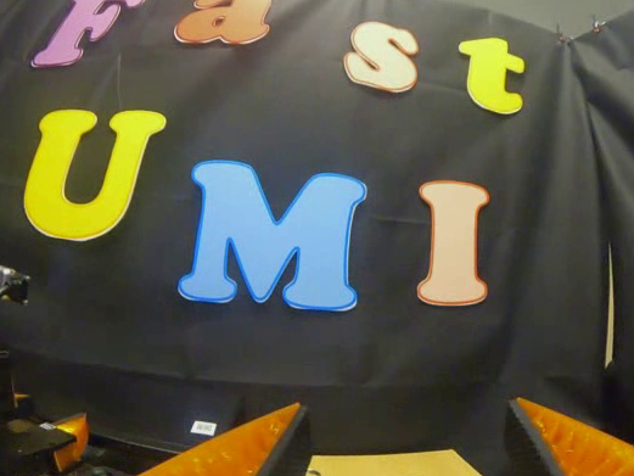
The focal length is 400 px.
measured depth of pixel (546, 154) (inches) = 31.4
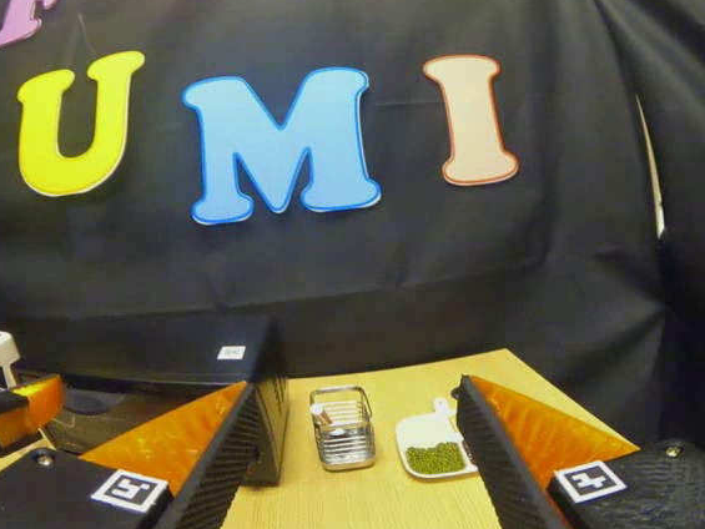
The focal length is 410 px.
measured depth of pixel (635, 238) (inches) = 27.4
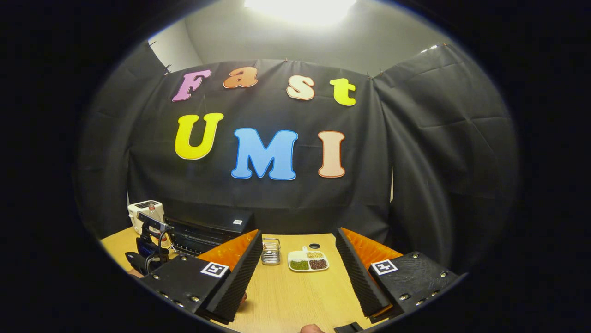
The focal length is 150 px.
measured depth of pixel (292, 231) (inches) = 28.1
